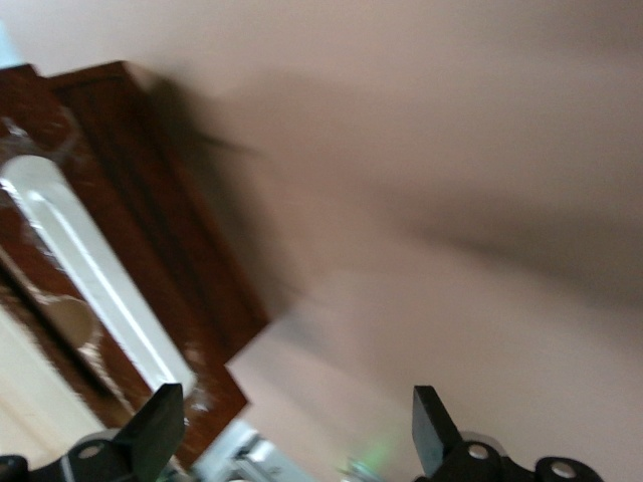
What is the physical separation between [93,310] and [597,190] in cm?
36.8

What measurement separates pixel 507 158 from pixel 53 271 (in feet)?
1.120

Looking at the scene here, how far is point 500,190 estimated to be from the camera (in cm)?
22.5

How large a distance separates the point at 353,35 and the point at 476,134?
93 millimetres

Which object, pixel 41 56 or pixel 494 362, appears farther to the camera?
pixel 41 56

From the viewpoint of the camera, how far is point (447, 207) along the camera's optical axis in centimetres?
25.4

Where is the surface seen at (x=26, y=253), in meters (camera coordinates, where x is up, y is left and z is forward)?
(-0.005, 0.233, 0.303)

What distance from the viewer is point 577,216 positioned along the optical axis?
206mm

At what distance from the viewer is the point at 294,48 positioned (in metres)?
0.259

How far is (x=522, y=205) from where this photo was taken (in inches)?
8.71

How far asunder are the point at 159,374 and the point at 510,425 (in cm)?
31.7

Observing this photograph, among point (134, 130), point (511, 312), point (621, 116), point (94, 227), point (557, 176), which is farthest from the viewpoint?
point (134, 130)

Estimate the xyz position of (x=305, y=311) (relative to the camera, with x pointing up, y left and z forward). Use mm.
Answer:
(-76, 22, 455)

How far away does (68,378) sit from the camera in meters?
0.364

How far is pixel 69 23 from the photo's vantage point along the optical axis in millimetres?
427

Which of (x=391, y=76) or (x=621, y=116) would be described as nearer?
(x=621, y=116)

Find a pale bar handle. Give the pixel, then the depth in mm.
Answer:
[90, 271], 316 mm

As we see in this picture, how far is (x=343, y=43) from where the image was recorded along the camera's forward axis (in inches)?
9.26
